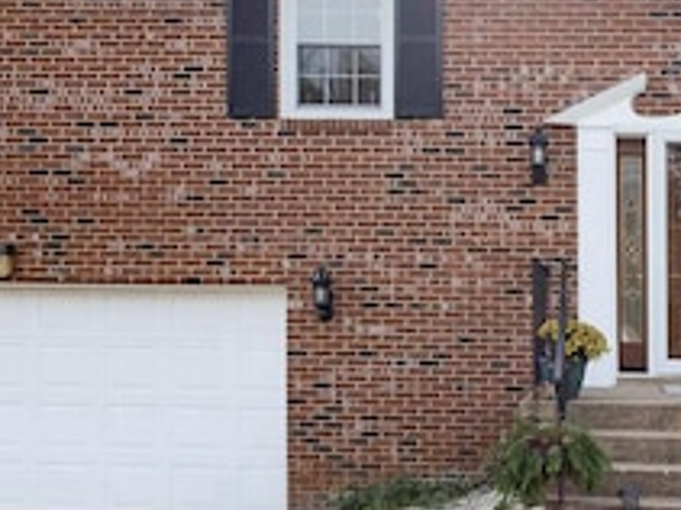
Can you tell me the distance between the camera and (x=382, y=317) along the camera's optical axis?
28.0 ft

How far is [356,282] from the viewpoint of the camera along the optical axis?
339 inches

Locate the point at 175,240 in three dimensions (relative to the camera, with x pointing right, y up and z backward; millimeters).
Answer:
(-1308, 114, -8998)

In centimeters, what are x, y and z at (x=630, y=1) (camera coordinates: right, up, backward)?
(244, 214, -821)

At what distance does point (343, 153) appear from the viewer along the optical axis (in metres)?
8.71

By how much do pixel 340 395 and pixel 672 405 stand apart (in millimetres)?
2944

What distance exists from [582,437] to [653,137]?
3.08 m

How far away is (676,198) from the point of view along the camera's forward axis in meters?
8.09

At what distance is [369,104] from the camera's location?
8.80 metres

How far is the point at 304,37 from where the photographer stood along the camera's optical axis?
8935 millimetres

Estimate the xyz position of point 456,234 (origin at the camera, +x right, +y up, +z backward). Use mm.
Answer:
(993, 173, -8427)

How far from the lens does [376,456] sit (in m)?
8.48

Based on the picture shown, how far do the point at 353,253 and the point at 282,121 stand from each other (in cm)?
127

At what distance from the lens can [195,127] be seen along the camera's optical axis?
9018 millimetres

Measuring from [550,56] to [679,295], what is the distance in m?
2.29

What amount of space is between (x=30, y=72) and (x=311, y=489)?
427 centimetres

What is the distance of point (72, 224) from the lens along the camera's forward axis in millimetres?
9212

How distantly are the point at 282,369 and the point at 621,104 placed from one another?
3626mm
